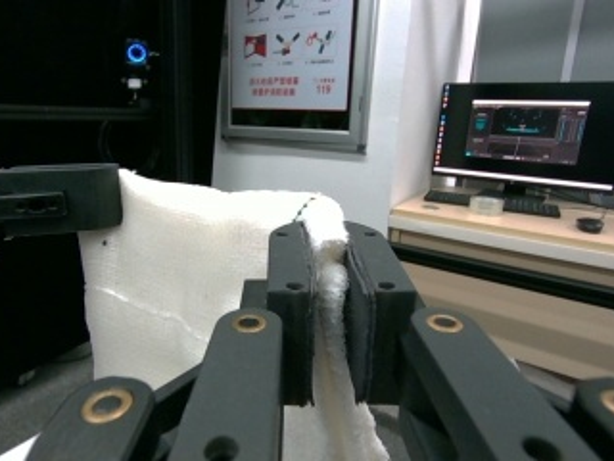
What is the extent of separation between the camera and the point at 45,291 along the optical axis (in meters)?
1.50

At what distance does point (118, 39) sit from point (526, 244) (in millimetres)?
1434

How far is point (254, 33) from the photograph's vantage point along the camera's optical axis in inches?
60.91

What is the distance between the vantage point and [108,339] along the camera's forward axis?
17.3 cm

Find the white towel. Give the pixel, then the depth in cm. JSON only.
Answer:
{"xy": [188, 267], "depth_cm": 15.5}

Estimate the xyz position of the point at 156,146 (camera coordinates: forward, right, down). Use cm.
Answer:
(151.1, -55.7, -30.8)

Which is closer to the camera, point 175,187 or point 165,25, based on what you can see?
point 175,187

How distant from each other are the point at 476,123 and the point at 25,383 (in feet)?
6.53

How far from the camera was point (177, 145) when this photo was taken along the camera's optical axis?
1.44m

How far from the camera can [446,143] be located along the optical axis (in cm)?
168.2

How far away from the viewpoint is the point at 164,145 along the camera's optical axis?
57.94 inches

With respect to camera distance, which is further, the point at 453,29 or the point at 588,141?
the point at 453,29

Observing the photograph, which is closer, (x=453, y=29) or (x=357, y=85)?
(x=357, y=85)

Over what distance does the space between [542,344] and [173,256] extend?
1402 millimetres

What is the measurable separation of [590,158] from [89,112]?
1637 millimetres

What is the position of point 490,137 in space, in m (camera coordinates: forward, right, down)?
(1.593, 0.684, -0.349)

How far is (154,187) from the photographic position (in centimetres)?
16.3

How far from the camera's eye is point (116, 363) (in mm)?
175
